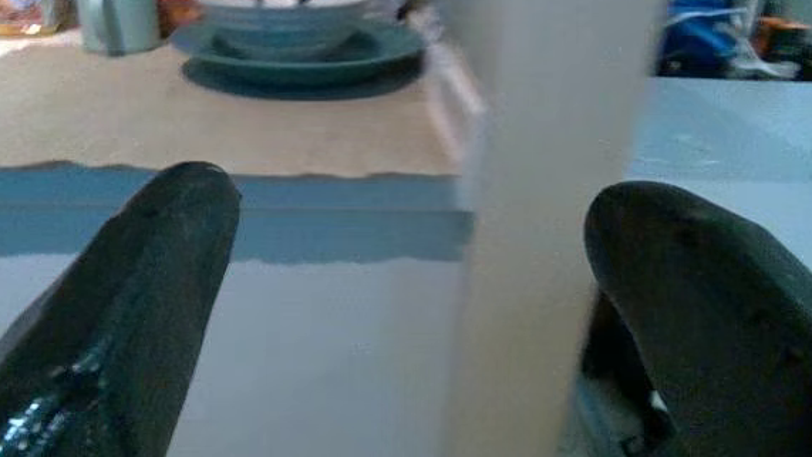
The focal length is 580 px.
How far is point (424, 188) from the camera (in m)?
0.356
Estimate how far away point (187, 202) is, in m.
0.082
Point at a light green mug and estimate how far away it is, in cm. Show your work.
Pixel: (115, 6)
Edge pixels: (79, 13), (157, 6)
Apparent size = sqrt((157 - 79)^2 + (13 - 6)^2) = 78 px
Actual size: about 7.6 cm
Distance = focal length * actual size / apparent size = 580 * 7.6 / 78 = 56.5 cm
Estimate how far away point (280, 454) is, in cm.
48.8
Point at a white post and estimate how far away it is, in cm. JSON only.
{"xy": [570, 104], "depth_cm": 34.6}
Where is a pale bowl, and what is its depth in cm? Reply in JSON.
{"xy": [283, 16], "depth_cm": 46.5}
